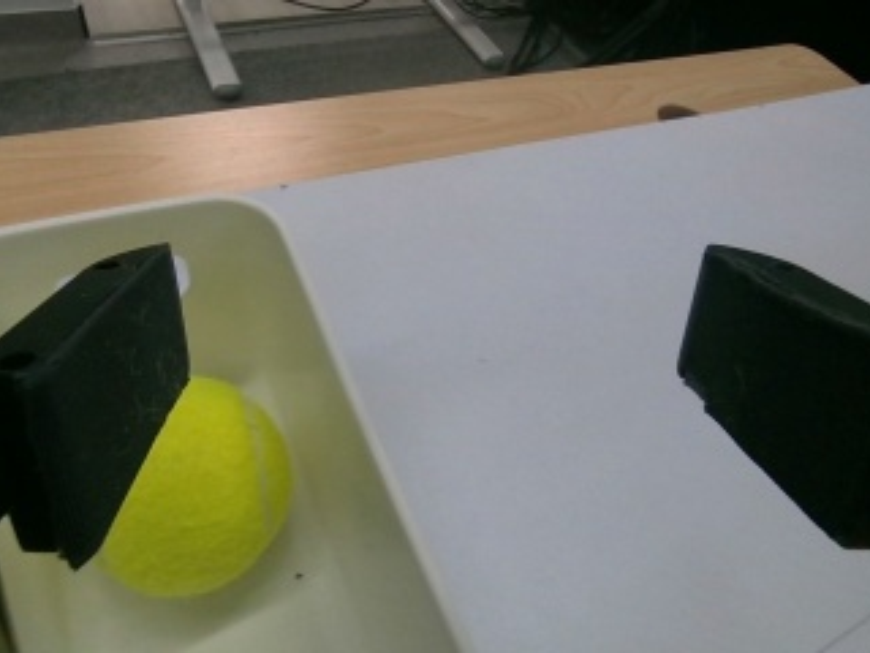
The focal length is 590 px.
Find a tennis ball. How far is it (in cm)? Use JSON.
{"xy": [199, 521], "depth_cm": 17.4}
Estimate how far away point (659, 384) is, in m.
0.288
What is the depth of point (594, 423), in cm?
26.9
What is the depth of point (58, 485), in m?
0.067
